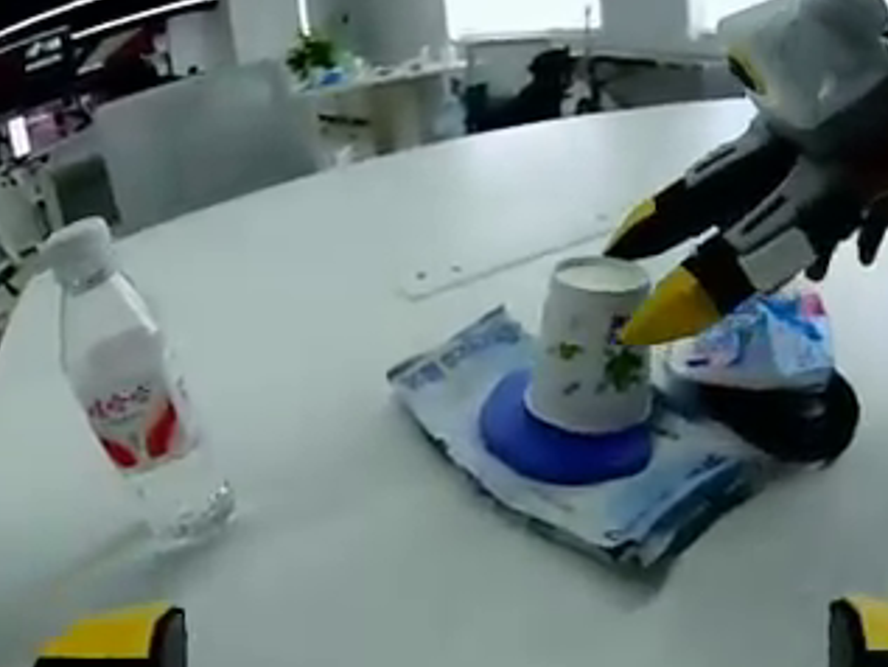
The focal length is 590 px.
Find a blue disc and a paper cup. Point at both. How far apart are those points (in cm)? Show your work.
Blue disc: pixel (547, 455), depth ~ 31.2 cm
Paper cup: pixel (589, 379), depth ~ 30.1 cm
Difference across the image ~ 4.5 cm
Depth difference = 31.2 - 30.1 = 1.1 cm
Total distance = sqrt(difference across the image**2 + depth difference**2) = sqrt(4.5**2 + 1.1**2) = 4.6 cm
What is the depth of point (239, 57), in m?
4.689
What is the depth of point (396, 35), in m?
4.654
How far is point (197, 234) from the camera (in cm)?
78.3
